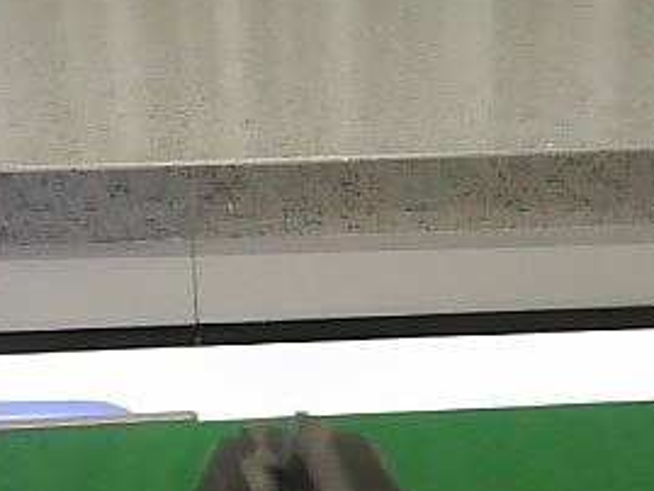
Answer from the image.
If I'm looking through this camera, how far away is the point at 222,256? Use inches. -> It's 22.4 in away.
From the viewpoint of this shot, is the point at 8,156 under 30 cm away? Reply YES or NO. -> NO
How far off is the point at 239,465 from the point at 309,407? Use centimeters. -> Estimated: 42.5 cm.
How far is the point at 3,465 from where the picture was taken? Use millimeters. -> It's about 361 mm away.
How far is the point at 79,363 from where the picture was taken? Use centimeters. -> 56.6 cm.
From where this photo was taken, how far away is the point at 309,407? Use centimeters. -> 52.5 cm or so.
